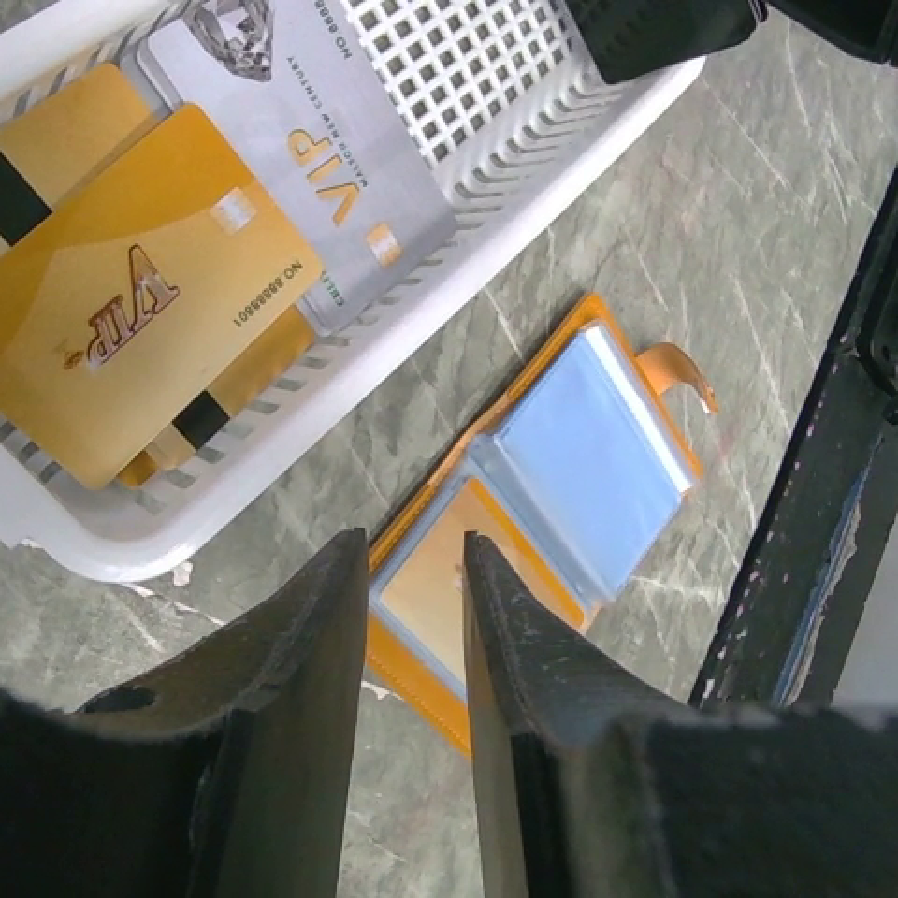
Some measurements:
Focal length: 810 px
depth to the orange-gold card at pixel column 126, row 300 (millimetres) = 195
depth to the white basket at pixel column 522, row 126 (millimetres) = 280
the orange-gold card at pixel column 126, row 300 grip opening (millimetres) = 53
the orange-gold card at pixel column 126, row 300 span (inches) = 3.3
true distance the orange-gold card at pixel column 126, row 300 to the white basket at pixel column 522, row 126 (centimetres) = 15.5
